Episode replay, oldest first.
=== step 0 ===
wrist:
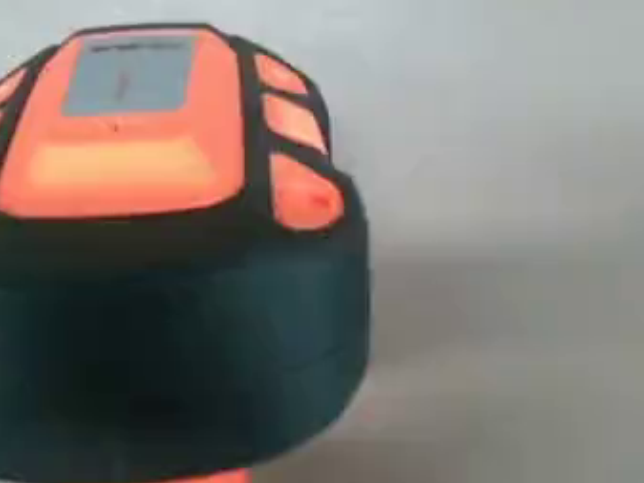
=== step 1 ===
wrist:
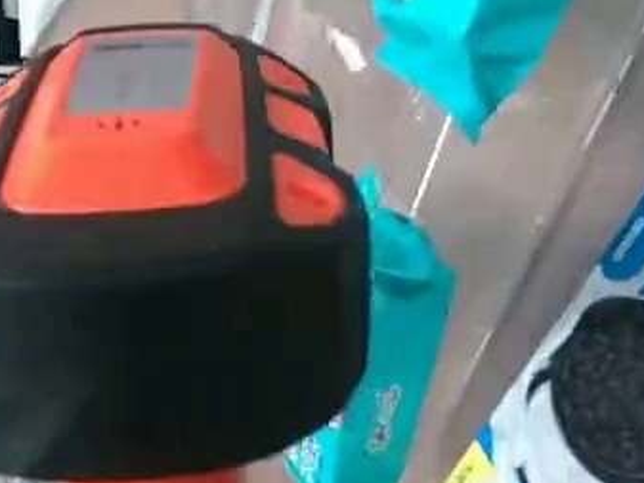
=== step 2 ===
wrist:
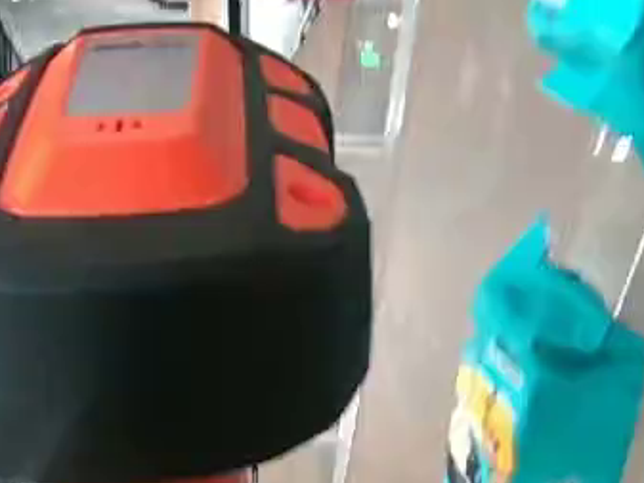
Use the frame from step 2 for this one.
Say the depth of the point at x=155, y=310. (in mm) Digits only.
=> 69
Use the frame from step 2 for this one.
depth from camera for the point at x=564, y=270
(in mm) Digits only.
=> 196
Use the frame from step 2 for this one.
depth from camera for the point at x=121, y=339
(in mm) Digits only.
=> 69
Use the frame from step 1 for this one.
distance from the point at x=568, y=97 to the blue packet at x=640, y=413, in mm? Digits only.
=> 108
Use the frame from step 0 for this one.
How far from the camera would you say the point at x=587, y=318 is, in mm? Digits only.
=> 211
